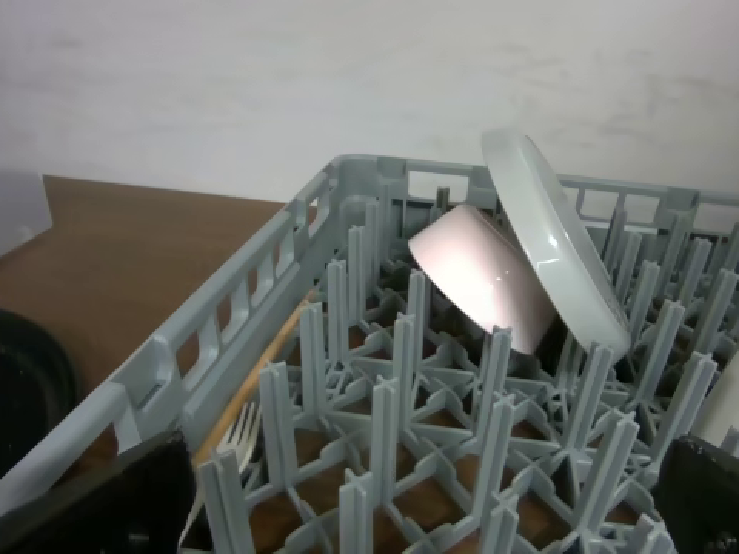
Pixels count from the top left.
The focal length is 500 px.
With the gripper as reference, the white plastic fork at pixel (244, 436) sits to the left.
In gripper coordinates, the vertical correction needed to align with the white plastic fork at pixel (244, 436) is 127 mm down.
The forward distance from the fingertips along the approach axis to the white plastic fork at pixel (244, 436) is 144 mm.
